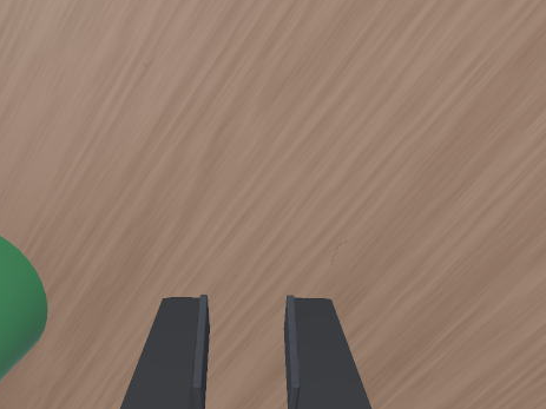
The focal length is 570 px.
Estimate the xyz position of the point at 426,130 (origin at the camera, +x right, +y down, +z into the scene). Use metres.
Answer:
(0.026, -0.013, 0.097)

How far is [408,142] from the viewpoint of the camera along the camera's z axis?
0.322 ft

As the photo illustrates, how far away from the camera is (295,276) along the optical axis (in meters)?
0.109

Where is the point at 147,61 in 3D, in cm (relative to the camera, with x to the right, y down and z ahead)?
(-2.2, -2.5, 10.0)

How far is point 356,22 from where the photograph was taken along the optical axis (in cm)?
9.3

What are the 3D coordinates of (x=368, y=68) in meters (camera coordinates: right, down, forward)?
(0.016, -0.023, 0.095)

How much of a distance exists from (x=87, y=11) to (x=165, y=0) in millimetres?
14

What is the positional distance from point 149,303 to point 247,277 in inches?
0.87

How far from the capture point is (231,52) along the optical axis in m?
0.097

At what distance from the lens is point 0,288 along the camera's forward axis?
0.350 feet

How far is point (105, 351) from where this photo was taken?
12.1cm

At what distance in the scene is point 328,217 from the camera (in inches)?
4.11

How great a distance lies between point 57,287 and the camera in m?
0.118

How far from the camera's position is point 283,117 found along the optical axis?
10.0cm
